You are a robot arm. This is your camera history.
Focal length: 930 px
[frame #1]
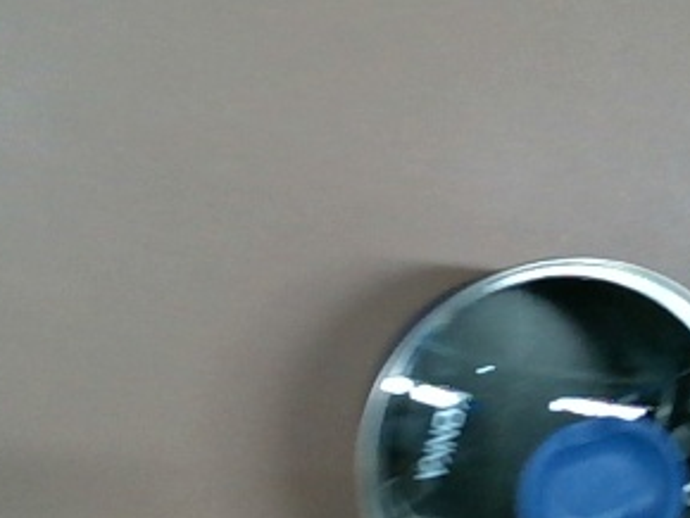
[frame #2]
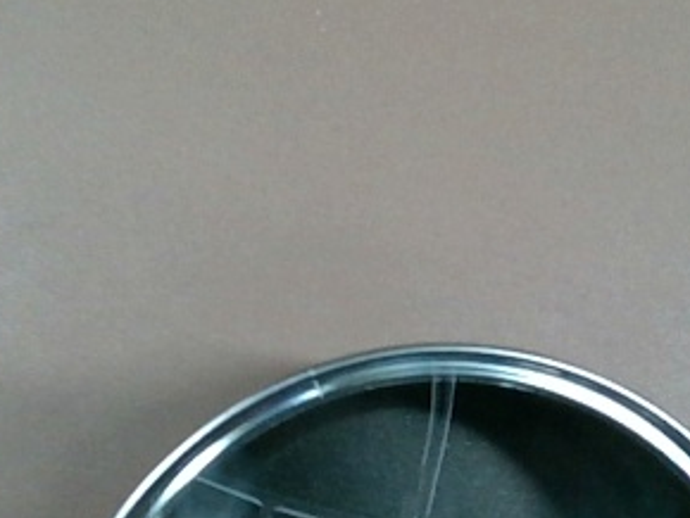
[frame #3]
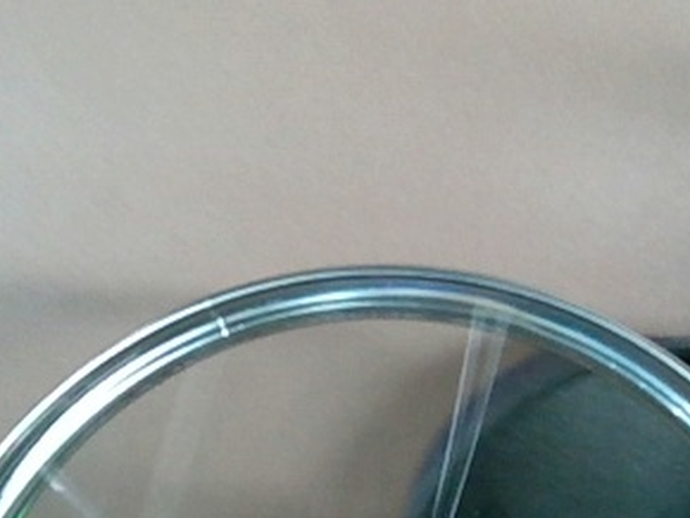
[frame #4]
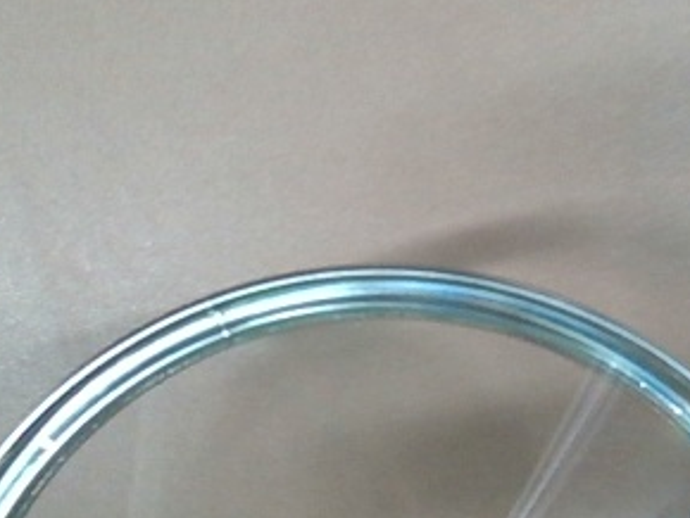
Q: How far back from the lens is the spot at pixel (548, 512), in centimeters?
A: 23.5
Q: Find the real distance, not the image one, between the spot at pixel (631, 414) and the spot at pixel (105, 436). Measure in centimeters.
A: 13.9
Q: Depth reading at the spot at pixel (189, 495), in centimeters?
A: 24.8
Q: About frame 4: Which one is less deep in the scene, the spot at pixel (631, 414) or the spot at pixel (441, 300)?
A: spot at pixel (441, 300)
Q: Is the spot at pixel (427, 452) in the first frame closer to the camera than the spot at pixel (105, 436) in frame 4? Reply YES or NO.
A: NO
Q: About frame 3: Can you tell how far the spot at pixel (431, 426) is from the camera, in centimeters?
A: 30.2
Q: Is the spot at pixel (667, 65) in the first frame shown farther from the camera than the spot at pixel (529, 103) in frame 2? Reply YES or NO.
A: YES
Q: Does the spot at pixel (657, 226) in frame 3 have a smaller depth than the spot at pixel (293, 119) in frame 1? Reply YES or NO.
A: YES
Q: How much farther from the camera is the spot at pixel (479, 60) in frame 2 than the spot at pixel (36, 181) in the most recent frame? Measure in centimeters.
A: 4.7
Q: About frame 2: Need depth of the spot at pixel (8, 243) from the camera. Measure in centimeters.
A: 29.1
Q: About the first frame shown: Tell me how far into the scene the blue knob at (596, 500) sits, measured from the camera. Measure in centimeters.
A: 31.9
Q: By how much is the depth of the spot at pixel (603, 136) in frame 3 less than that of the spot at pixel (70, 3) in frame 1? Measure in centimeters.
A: 12.2
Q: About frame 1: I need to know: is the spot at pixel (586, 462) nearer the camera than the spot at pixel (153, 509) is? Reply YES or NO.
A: YES
